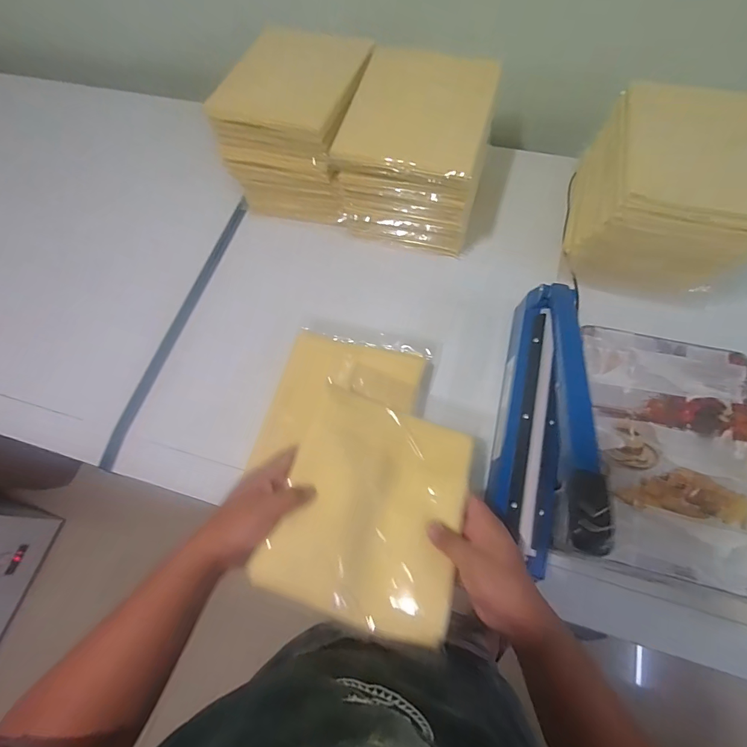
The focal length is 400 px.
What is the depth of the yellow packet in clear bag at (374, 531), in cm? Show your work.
Edges: (414, 416), (339, 622)
True size ≈ 23.7 cm
Apparent size = sqrt((414 - 339)^2 + (622 - 416)^2) = 219 px
Distance from the camera = focal length * true size / apparent size = 400 * 23.7 / 219 = 43.3 cm
